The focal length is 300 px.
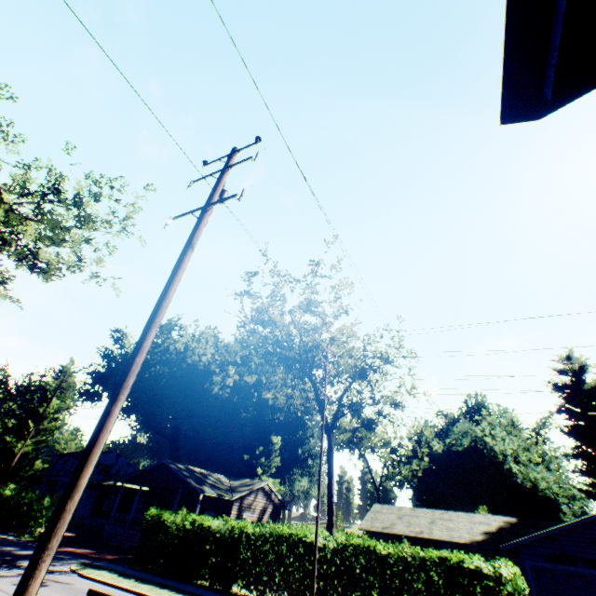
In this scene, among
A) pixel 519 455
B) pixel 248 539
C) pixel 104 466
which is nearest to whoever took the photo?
pixel 248 539

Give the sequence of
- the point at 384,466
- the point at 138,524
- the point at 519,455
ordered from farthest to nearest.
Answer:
the point at 519,455 > the point at 384,466 > the point at 138,524

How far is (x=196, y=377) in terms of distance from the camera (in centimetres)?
5819

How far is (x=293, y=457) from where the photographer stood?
206 ft

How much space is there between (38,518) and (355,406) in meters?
27.8

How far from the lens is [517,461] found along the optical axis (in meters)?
47.9

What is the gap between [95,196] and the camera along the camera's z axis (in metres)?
17.3

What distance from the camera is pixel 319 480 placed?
1374cm

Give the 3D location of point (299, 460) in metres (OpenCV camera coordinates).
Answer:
(0.29, 33.57, 61.56)

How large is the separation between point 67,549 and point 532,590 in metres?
29.5

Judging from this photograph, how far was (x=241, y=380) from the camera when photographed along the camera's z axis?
176 ft

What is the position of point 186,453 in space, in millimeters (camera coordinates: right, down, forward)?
(-20282, 28429, 54312)

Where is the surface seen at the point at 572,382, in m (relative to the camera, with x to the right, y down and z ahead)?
(33.10, 10.17, 35.97)

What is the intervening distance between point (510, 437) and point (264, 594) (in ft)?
187

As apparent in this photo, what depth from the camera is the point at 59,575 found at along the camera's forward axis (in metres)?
14.0

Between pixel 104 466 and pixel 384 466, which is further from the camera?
pixel 104 466

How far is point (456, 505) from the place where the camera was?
62625 mm

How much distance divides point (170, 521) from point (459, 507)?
69146 mm

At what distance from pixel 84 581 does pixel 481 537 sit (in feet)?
84.7

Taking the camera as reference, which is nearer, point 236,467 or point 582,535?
point 582,535

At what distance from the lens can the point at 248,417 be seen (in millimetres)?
48406

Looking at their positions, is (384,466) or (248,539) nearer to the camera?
(248,539)

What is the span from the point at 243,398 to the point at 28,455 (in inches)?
1133
